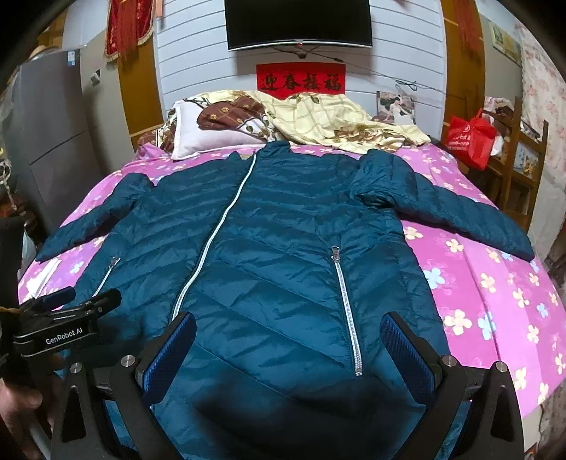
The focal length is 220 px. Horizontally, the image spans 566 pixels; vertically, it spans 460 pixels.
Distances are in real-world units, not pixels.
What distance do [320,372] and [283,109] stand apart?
1105 millimetres

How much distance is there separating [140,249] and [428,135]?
1.52 metres

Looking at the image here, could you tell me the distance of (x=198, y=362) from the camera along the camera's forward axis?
0.565 feet

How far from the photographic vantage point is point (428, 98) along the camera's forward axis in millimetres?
858

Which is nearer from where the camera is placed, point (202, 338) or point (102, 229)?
point (202, 338)

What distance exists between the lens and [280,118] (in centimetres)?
87.2

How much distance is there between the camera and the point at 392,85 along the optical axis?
2.848 ft

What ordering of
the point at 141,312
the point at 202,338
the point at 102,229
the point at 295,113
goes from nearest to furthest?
the point at 202,338, the point at 141,312, the point at 102,229, the point at 295,113

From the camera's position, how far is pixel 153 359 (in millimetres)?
65

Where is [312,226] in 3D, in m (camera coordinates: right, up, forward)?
(0.039, 0.034, 0.305)

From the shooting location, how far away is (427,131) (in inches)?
39.45

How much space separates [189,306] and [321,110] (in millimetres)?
1073

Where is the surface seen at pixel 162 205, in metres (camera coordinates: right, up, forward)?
(-0.260, 0.095, 0.405)

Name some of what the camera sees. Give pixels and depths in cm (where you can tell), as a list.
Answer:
- grey cabinet (50, 141)
- yellow blanket (318, 120): 90.5 cm
- red bag (470, 138)

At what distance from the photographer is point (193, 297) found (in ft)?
0.74

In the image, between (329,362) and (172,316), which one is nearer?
(329,362)

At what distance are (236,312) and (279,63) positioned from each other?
4.207ft

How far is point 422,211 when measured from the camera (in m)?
0.33
